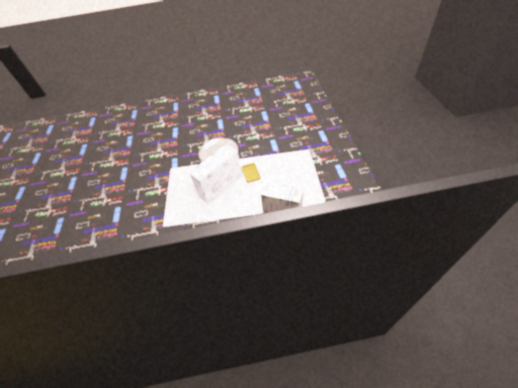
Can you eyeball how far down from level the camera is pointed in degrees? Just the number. 51
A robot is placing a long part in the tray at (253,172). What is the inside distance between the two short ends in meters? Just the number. 0.08
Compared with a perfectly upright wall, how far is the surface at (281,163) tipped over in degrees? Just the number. 90
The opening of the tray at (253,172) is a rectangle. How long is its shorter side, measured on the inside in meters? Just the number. 0.05
